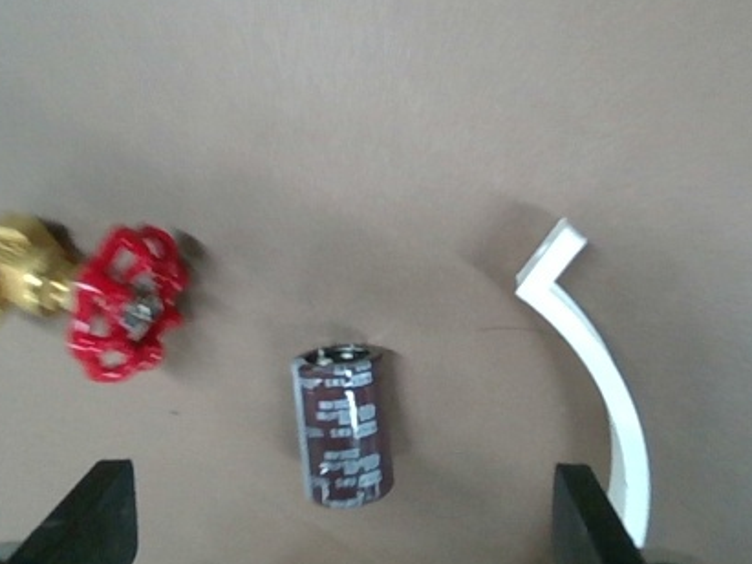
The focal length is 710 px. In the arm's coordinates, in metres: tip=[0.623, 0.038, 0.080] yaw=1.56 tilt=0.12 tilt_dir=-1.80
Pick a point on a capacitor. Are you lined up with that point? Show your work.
Capacitor: at (343, 427)
Spot straight below the gripper: (378, 416)
Error right in the picture ≈ -0.011 m
Error up in the picture ≈ -0.002 m
Picture right, in the arm's axes = (cos(yaw), sin(yaw)) = (cos(1.56), sin(1.56)) = (0.011, 1.000)
Picture up, in the arm's axes = (-sin(yaw), cos(yaw)) = (-1.000, 0.011)
Move = error right · picture right + error up · picture up = -0.011 · (0.011, 1.000) + (-0.002) · (-1.000, 0.011) = (0.002, -0.011) m
Goal = tip + move = (0.623, 0.038) + (0.002, -0.011) = (0.625, 0.027) m
Length of the move = √(0.002² + (-0.011)²) = 0.011 m
Lined up (within 0.02 m)? 0.011 < 0.02, so yes
